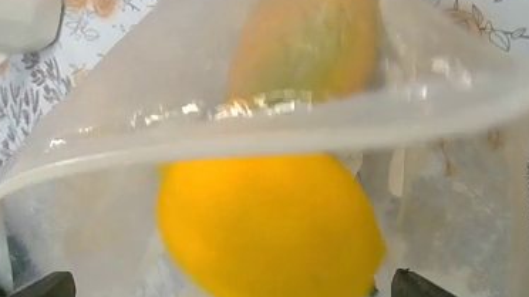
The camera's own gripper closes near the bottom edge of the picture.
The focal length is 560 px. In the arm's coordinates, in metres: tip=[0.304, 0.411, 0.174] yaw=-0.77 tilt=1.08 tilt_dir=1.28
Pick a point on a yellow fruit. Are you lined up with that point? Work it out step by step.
Yellow fruit: pixel (276, 233)
Spot straight below the gripper: (344, 270)
Offset right in the image: about -0.015 m
Offset up in the image: about 0.013 m
Image right, in the arm's axes = (cos(yaw), sin(yaw)) = (cos(-0.77), sin(-0.77)) = (0.718, -0.696)
Image up, in the arm's axes = (-sin(yaw), cos(yaw)) = (0.696, 0.718)
Move = offset right * image right + offset up * image up = -0.015 * (0.718, -0.696) + 0.013 * (0.696, 0.718) = (-0.002, 0.020) m
New position = tip + move = (0.304, 0.411) + (-0.002, 0.020) = (0.302, 0.431) m
Distance to move = sqrt((-0.002)^2 + 0.020^2) = 0.02010 m
Lined up (within 0.02 m)? 0.02010 >= 0.02, so no
